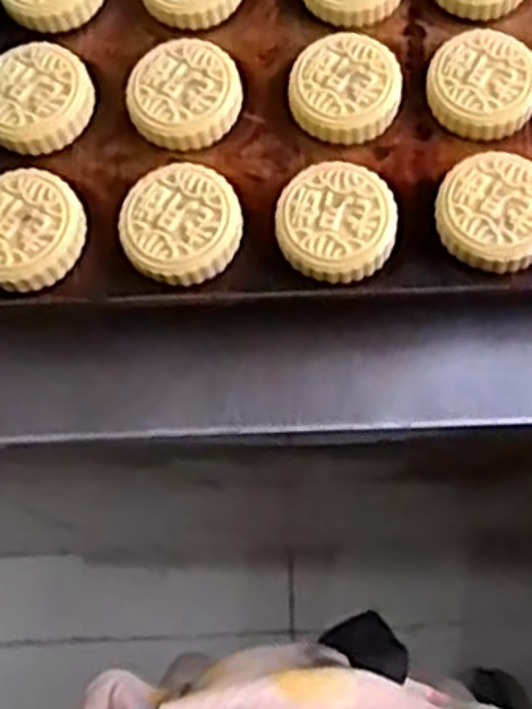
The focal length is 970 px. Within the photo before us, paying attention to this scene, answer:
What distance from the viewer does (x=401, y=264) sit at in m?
0.582

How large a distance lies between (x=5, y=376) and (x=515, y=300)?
1.063ft

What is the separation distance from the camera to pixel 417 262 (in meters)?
0.582

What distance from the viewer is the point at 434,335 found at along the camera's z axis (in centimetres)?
59.7

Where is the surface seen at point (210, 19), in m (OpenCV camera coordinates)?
(-0.038, -0.226, 0.634)

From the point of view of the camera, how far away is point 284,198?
0.574m

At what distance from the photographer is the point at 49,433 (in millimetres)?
601

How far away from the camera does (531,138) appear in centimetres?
59.8

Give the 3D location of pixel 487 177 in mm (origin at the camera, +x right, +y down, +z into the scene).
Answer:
(132, -106, 565)

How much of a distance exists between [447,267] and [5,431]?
0.282 m

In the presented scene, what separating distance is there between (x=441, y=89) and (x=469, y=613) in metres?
0.991

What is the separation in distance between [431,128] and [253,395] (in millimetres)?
204

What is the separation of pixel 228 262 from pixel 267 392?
0.268 feet

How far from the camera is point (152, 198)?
580mm

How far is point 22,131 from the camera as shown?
0.602m

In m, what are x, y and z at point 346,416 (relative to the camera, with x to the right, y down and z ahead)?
(0.049, 0.035, 0.590)

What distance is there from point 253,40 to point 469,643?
1.032 metres

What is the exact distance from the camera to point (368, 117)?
59.1 cm
